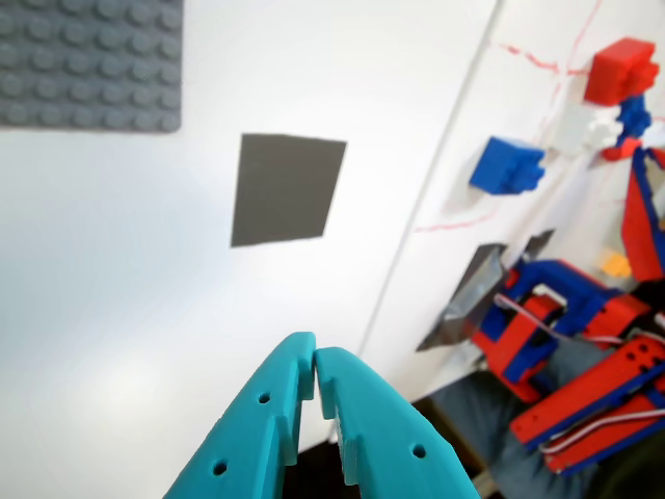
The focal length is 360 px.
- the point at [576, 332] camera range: 27.6 centimeters
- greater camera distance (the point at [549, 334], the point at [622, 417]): the point at [549, 334]
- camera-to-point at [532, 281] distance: 30.9 centimeters
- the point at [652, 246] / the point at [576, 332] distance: 7.8 centimeters
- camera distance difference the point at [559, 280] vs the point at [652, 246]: 4.6 centimeters
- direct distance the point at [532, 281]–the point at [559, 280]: 2.3 centimeters
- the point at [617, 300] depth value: 25.5 centimeters
